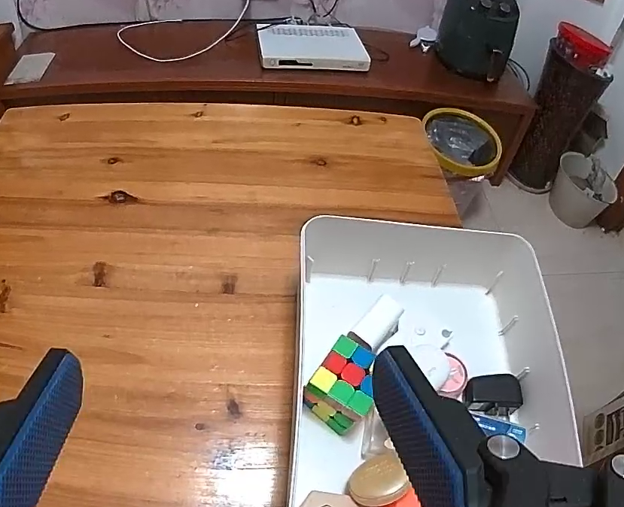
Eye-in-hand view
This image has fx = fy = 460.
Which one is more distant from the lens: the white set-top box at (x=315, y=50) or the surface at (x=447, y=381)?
The white set-top box at (x=315, y=50)
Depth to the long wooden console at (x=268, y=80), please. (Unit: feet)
4.0 ft
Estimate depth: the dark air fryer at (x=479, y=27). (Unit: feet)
4.1 ft
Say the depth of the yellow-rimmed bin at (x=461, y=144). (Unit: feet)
4.3 ft
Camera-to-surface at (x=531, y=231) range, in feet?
5.0 ft
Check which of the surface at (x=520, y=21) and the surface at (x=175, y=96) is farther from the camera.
The surface at (x=520, y=21)
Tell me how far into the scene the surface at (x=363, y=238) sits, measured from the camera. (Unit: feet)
1.5 ft
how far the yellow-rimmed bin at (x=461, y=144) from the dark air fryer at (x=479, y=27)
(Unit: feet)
1.2 ft
